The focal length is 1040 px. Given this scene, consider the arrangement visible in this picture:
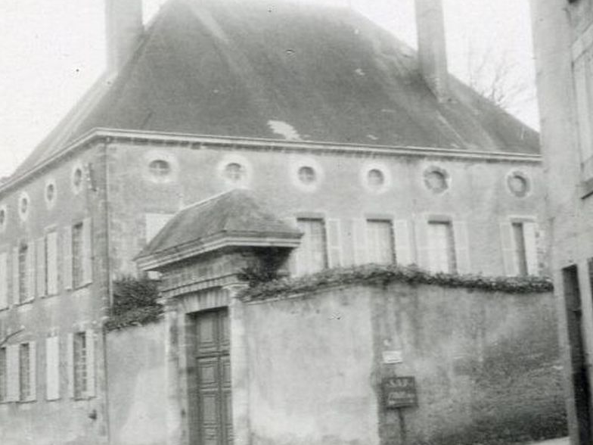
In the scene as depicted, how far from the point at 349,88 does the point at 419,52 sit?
351 centimetres

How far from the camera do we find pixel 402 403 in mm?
14743

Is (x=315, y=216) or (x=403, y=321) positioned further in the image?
(x=315, y=216)

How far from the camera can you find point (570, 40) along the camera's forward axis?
41.8ft

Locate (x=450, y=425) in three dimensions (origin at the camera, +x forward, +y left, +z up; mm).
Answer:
(15395, -2262, -2986)

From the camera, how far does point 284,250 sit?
17657 mm

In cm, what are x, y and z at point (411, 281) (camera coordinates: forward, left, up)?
(1531, -168, -86)

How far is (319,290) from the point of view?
15.7 meters

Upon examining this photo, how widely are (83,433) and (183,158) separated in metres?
7.18

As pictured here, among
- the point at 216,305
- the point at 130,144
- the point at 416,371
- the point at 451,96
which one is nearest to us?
the point at 416,371

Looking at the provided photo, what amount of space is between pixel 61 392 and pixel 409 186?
35.9ft

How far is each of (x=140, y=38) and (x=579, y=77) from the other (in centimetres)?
1920

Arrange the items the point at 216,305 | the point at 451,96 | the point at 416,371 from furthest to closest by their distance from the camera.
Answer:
the point at 451,96 → the point at 216,305 → the point at 416,371

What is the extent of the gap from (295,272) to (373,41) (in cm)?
1023

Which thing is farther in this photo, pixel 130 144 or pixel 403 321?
pixel 130 144

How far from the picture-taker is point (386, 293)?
49.4ft

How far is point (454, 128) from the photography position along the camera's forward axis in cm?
3116

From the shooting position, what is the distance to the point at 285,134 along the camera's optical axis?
1098 inches

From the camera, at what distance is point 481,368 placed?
52.6ft

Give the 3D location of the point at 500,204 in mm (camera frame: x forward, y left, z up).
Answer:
(30426, -5915, 516)

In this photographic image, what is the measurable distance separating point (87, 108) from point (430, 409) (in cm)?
1736

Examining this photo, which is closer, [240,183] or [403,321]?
[403,321]

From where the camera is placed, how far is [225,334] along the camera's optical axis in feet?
60.0
